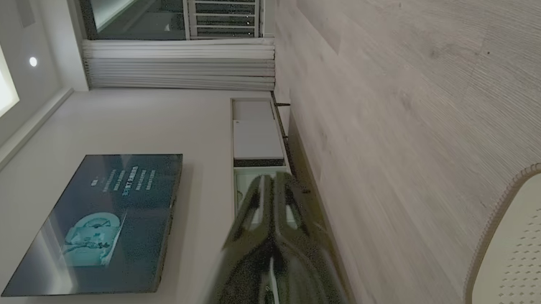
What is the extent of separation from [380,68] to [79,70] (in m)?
3.862

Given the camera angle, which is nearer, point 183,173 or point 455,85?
point 455,85

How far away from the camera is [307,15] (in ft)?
7.774

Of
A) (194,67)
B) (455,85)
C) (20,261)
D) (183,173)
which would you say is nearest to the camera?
(455,85)

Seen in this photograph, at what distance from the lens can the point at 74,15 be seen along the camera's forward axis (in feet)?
12.744

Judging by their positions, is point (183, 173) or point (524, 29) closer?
point (524, 29)

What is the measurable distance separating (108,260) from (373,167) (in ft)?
4.875

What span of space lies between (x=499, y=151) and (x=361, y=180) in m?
0.776

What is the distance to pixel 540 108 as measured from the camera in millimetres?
572

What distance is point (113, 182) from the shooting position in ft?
8.220

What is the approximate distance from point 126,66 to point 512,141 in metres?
4.093

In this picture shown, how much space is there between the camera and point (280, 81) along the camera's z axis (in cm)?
372.9

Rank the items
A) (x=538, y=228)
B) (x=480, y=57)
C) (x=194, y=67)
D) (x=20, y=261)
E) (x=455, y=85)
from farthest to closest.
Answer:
(x=194, y=67), (x=20, y=261), (x=455, y=85), (x=480, y=57), (x=538, y=228)

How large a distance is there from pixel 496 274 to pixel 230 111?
7.913 ft

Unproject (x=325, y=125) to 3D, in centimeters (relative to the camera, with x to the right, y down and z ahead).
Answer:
(30.5, -14.3, 198.0)

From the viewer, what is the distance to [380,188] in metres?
1.255

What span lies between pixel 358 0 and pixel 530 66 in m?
0.924

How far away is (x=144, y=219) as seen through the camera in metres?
2.223

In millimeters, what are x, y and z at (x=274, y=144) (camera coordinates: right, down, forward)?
(26, -49, 2429)

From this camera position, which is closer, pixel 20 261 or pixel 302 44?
pixel 20 261

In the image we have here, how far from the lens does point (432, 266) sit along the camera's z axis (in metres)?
0.940

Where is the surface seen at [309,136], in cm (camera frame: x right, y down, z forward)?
(25.9, -9.6, 239.2)

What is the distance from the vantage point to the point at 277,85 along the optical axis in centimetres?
397.8
